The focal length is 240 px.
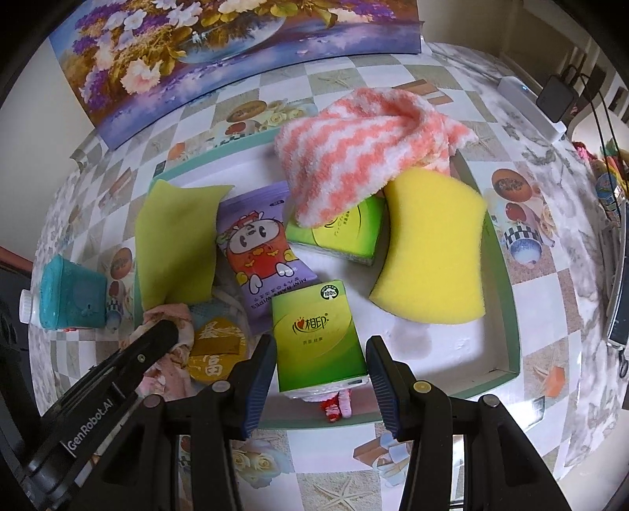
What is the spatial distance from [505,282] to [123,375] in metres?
0.235

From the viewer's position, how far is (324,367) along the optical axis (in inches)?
4.54

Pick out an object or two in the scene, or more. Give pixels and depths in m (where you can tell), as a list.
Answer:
- yellow sponge (433, 248): 0.129 m
- white power strip (527, 102)
- green tissue pack (319, 315): 0.135 m
- coral-striped fuzzy cloth (362, 149): 0.114 m
- purple wipes pack (263, 252): 0.141 m
- teal-rimmed tray (507, 299): 0.128 m

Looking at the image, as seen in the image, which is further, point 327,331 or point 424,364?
point 424,364

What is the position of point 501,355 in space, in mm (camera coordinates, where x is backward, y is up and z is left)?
(-134, -59, -136)

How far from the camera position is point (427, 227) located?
5.15 inches

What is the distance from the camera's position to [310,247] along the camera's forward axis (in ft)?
0.550

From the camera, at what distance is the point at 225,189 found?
0.164m

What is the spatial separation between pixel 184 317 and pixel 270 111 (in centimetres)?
23.8

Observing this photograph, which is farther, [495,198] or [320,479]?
[495,198]

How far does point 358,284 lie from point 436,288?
5.8 centimetres

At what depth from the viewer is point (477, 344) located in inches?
5.75

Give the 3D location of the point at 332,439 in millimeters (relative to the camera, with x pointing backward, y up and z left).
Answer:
(-150, -121, -10)

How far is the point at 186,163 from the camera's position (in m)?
0.196

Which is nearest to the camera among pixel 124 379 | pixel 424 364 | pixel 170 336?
pixel 124 379

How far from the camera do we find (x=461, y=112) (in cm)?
19.4

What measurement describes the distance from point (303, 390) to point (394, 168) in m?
0.120

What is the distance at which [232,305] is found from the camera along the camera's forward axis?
174 millimetres
